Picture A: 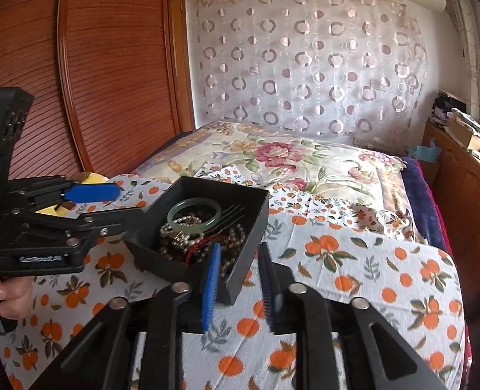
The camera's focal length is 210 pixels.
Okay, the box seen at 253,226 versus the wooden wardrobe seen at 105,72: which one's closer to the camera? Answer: the box
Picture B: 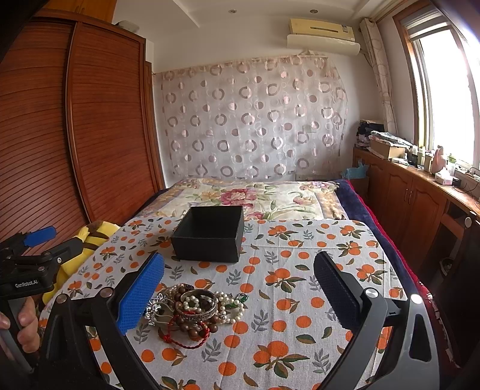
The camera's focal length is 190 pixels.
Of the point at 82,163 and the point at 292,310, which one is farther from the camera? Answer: the point at 82,163
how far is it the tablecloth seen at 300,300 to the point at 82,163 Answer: 109.3cm
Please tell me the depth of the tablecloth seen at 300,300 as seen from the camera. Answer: 24.1cm
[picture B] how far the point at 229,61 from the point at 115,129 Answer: 159.4cm
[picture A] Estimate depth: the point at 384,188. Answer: 79.8cm
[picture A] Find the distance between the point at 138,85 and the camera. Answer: 91.2cm
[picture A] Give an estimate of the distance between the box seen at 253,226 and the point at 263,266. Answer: 10.3cm
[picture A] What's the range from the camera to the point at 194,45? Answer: 177.7cm
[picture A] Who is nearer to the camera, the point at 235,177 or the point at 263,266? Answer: the point at 263,266
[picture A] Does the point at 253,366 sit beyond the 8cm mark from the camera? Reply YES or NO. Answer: YES
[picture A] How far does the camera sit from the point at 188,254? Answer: 21.6cm
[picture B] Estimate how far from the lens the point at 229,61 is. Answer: 172.4cm
